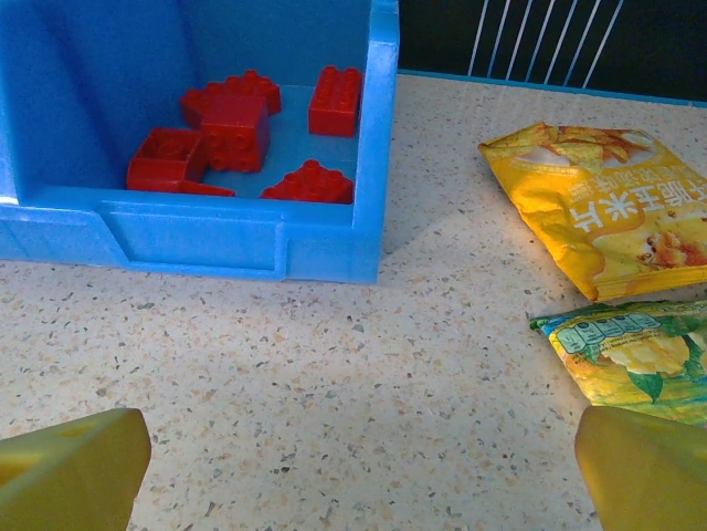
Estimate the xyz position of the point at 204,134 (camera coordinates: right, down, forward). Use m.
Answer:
(-0.088, -0.080, 0.253)

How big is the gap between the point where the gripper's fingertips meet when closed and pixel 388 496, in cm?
7.8

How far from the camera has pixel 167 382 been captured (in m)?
0.18

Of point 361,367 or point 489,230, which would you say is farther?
point 489,230

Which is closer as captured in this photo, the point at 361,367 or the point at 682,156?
the point at 361,367

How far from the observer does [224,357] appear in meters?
0.19

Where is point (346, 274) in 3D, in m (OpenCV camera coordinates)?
(-0.004, 0.002, 0.185)

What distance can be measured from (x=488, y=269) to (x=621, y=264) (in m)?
0.06

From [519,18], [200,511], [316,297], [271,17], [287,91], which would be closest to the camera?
[200,511]

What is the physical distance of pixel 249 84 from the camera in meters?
0.30

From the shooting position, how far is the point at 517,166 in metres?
0.26

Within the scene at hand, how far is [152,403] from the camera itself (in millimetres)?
173

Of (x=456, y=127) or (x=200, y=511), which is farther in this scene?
(x=456, y=127)

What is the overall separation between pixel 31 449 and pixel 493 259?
8.40 inches

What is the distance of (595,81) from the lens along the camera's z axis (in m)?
0.41

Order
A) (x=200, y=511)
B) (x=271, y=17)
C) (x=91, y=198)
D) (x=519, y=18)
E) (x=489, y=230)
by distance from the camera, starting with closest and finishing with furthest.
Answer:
(x=200, y=511) → (x=91, y=198) → (x=489, y=230) → (x=271, y=17) → (x=519, y=18)

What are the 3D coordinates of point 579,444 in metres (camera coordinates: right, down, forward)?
(0.049, 0.038, 0.094)

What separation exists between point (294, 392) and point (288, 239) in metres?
0.06

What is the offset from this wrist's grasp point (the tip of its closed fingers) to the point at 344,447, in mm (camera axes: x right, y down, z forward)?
(-6, 33, 72)

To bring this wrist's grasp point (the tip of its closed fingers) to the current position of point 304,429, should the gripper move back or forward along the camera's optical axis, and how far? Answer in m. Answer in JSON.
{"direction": "forward", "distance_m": 0.076}

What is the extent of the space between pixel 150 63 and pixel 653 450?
29.6 centimetres

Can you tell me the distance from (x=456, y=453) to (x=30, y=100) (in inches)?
8.45

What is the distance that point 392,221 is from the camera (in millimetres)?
253

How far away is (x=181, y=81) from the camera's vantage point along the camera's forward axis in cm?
30.0

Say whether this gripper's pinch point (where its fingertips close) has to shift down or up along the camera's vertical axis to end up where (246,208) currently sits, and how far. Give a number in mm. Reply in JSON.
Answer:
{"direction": "up", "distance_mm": 58}

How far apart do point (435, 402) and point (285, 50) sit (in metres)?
0.28

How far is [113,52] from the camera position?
0.22m
